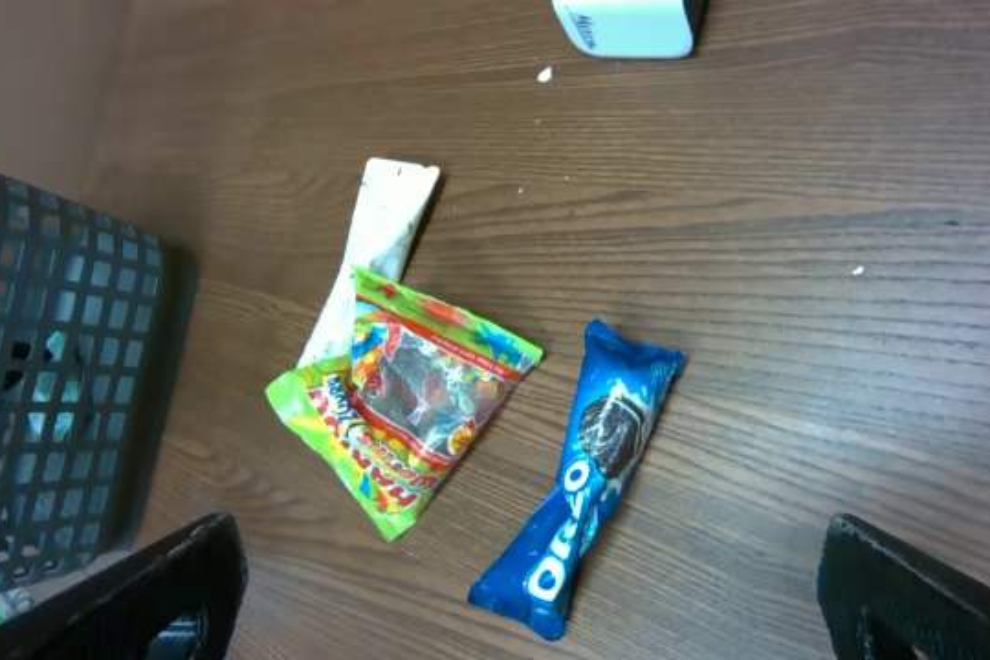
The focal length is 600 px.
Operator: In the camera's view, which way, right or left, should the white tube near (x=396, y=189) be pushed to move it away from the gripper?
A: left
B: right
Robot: A
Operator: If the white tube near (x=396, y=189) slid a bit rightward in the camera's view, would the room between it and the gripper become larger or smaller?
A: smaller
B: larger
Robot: A
